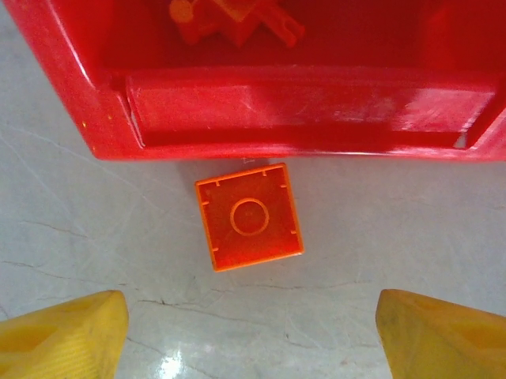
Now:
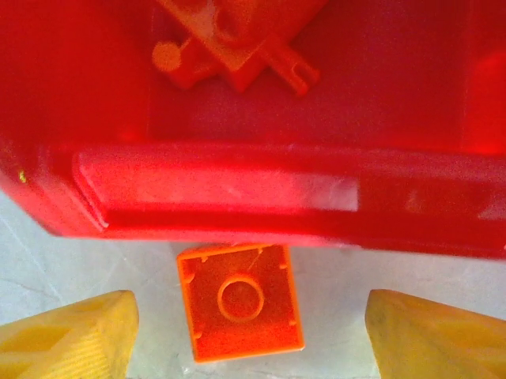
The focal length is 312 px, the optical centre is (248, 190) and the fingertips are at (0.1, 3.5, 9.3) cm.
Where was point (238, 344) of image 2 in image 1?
[248, 255]
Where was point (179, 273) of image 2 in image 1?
[197, 197]
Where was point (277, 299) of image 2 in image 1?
[279, 215]
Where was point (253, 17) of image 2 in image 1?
out of view
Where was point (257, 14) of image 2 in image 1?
out of view
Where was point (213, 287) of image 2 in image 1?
[226, 208]
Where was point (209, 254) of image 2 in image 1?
[222, 179]
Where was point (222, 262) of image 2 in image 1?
[233, 186]
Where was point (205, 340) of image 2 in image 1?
[221, 253]
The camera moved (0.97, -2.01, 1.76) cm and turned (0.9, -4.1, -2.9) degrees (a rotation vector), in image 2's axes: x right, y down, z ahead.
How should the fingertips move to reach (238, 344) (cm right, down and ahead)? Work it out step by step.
In image 1: (248, 255)
Lens distortion: small
With the camera's turn undone = (248, 255) rotated by (-0.9, 4.1, 2.9) degrees = (267, 261)
Parallax in y = 261 - 344 = -83 px
Pixels from centre = 261 - 190 = 71 px
Depth = (focal length × move down - pixels from centre × move ahead) / parallax = (312 × (-2.01) - 71 × 1.76) / (-83) = (-627.12 - 124.96) / (-83) = -752.08 / (-83) = 9.1 cm
Right of the camera = (x - centre x) × depth / focal length = (238 - 248) × 9.1 / 312 = -0.3 cm
Down from the camera = (y - centre y) × depth / focal length = (344 - 190) × 9.1 / 312 = 4.5 cm
Offset = (right, down, depth) - fingertips = (-0.3, 4.5, 9.1) - (0.1, 3.5, 9.3) = (-0.4, 1.0, -0.2) cm
Between the fingers? yes
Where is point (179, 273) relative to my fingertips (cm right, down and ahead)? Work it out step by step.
In image 1: (197, 197)
Lens distortion: small
With the camera's turn undone = (197, 197) rotated by (-0.9, 4.1, 2.9) degrees = (219, 200)
Parallax in y = 200 - 273 = -73 px
Pixels from centre = 200 - 190 = 10 px
Depth = (focal length × move down - pixels from centre × move ahead) / parallax = (312 × (-2.01) - 10 × 1.76) / (-73) = (-627.12 - 17.6) / (-73) = -644.72 / (-73) = 8.8 cm
Right of the camera = (x - centre x) × depth / focal length = (179 - 248) × 8.8 / 312 = -1.9 cm
Down from the camera = (y - centre y) × depth / focal length = (273 - 190) × 8.8 / 312 = 2.3 cm
Offset = (right, down, depth) - fingertips = (-1.9, 2.3, 8.8) - (0.1, 3.5, 9.3) = (-2.0, -1.2, -0.5) cm
Between the fingers? maybe
